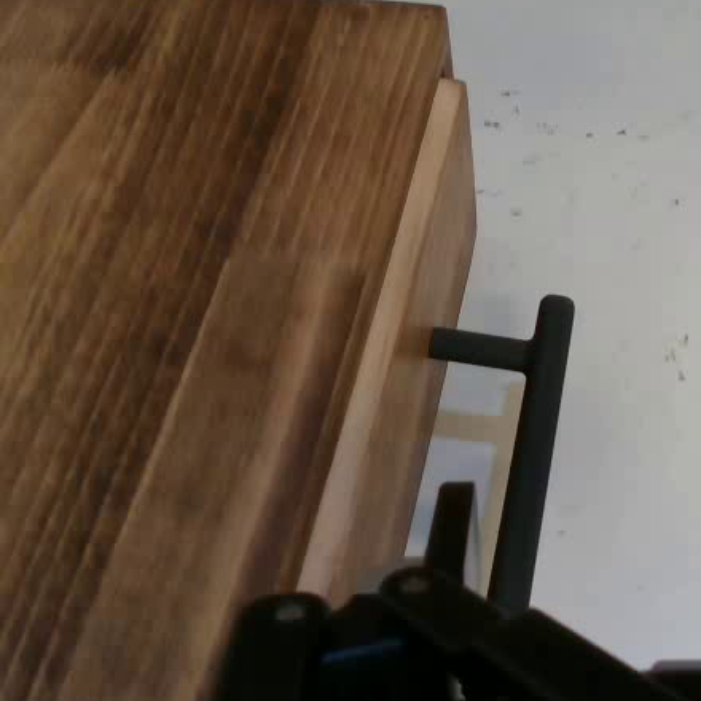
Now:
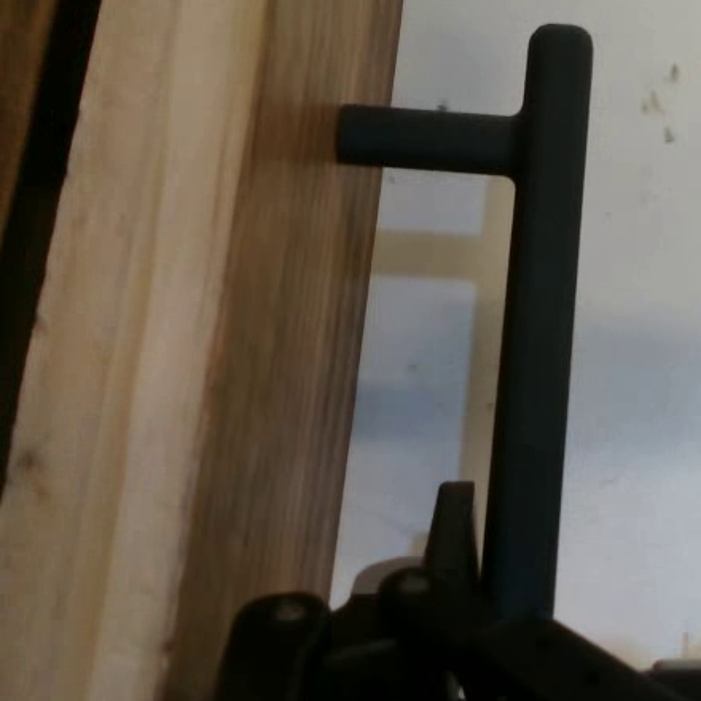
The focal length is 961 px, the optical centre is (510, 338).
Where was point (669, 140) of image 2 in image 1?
[682, 379]
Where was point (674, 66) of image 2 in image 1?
[686, 335]
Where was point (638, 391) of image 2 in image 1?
[657, 531]
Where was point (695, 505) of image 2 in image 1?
[692, 608]
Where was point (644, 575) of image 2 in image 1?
[657, 651]
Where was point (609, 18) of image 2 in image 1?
[647, 302]
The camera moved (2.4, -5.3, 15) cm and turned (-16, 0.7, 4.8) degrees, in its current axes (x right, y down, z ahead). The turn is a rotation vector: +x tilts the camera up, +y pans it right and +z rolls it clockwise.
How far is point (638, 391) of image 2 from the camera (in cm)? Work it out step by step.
Match in image 1: (657, 531)
Lens distortion: small
Without the rotation = (657, 531) rotated by (16, -0.7, -4.8) degrees = (647, 248)
Disparity in y = 248 − 391 = -143 px
Pixels from centre = 248 − 338 = -90 px
Depth = (focal length × move down − pixels from centre × move ahead) ÷ disparity = (961 × (-5.3) − (-90) × 15) ÷ (-143) = (-5093.3 − (-1350)) ÷ (-143) = -3743.3 ÷ (-143) = 26.2 cm
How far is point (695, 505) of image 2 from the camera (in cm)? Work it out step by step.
Match in image 1: (692, 608)
Lens distortion: small
Without the rotation = (692, 608) rotated by (16, -0.7, -4.8) degrees = (684, 318)
Disparity in y = 318 − 505 = -187 px
Pixels from centre = 318 − 338 = -20 px
Depth = (focal length × move down − pixels from centre × move ahead) ÷ disparity = (961 × (-5.3) − (-20) × 15) ÷ (-187) = (-5093.3 − (-300)) ÷ (-187) = -4793.3 ÷ (-187) = 25.6 cm
